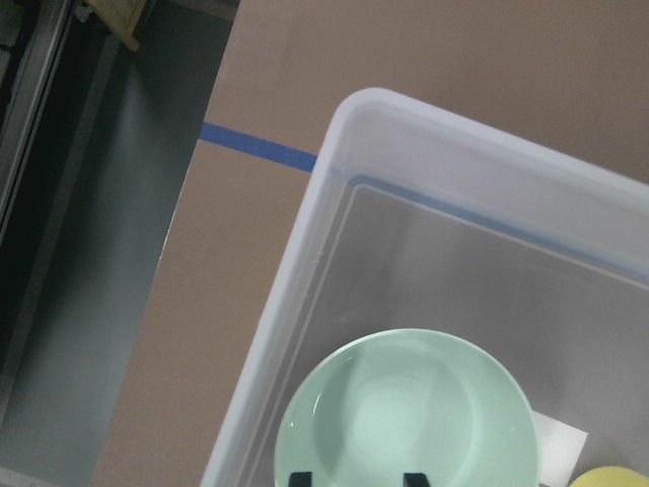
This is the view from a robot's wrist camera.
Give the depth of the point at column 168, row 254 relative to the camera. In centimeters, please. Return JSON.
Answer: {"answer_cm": 25.8}
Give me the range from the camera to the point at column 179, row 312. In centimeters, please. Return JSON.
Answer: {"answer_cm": 25.8}
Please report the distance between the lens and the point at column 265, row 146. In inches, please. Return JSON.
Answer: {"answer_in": 10.2}
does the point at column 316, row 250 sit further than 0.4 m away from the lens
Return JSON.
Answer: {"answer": false}
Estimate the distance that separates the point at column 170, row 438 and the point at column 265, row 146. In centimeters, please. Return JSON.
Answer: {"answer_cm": 16.8}
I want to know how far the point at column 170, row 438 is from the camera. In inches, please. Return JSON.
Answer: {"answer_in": 10.1}
